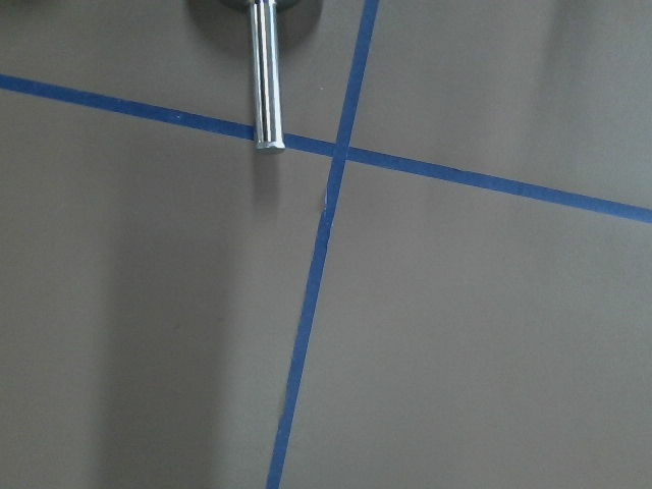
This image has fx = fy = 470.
Input: What's the camera's distance to the spot at (420, 309)?
Output: I'd say 35 centimeters.
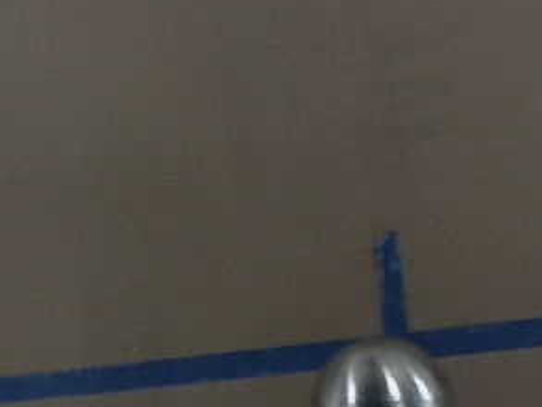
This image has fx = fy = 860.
Input: What's the camera's distance to the spot at (111, 346)?
Output: I'd say 33 centimeters.
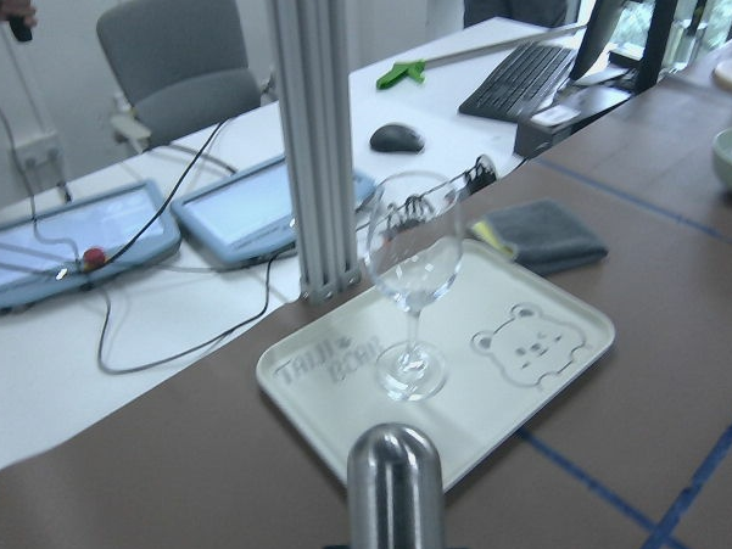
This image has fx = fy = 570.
Input: What's the camera's distance to the spot at (660, 444)?
Output: I'd say 48 centimeters.
